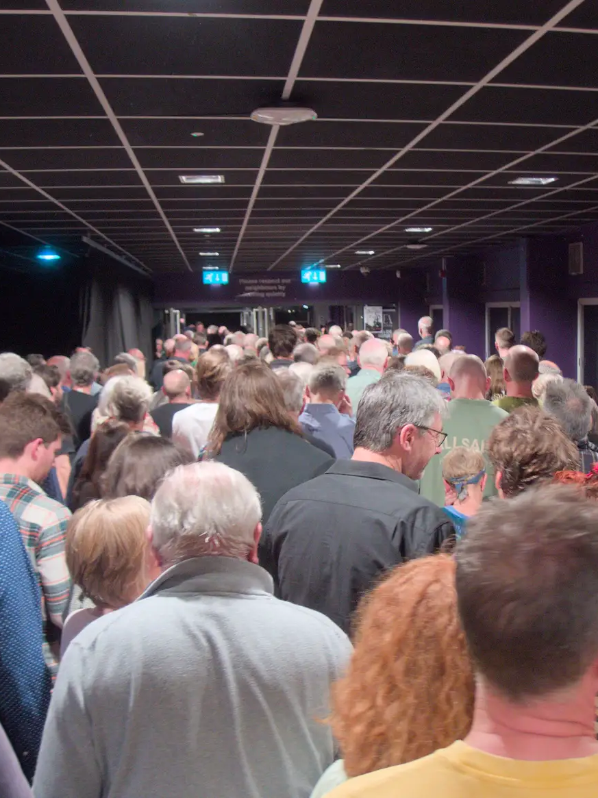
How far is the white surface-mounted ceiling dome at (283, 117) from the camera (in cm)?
411.7
